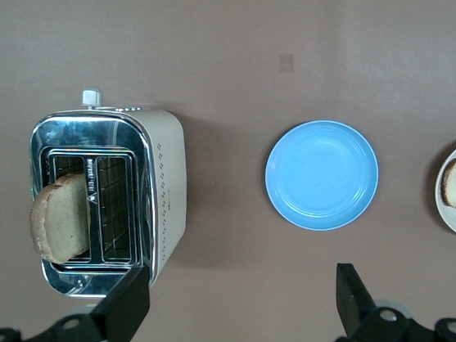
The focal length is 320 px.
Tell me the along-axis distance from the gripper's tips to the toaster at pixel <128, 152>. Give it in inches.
approx. 8.9 inches
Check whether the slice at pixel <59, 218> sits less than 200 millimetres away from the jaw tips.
no
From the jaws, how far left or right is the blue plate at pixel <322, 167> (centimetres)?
right 11.4 centimetres
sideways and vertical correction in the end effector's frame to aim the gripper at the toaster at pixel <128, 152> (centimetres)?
left 15.6 centimetres, then up 4.2 centimetres
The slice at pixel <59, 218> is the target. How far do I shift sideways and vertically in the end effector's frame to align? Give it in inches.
left 9.3 inches, then down 1.4 inches
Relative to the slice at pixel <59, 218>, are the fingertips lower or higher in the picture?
lower
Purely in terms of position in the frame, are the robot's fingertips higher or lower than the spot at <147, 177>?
lower
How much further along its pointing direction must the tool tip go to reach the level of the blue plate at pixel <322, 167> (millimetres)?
approx. 407 millimetres
